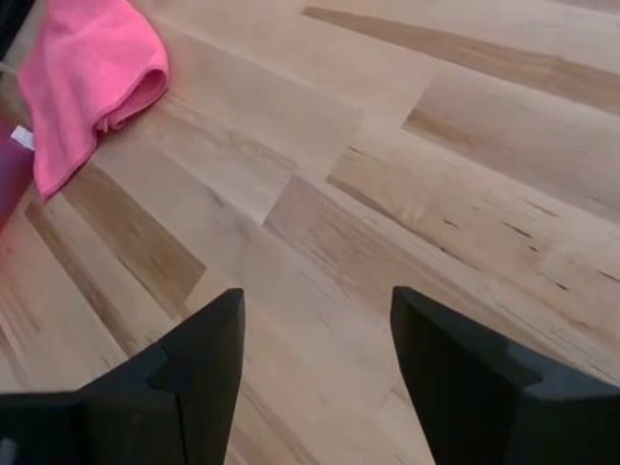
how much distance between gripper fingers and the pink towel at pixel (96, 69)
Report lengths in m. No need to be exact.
0.34m.
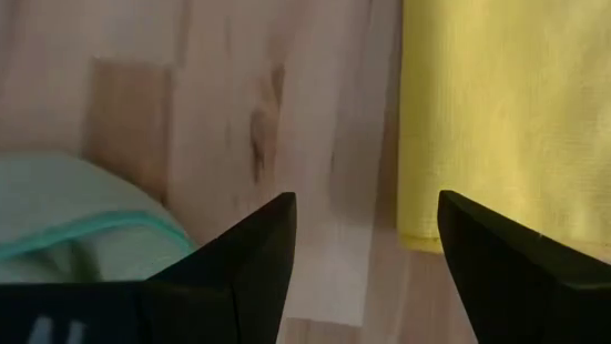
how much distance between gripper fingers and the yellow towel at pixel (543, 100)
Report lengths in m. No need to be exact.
0.09m.
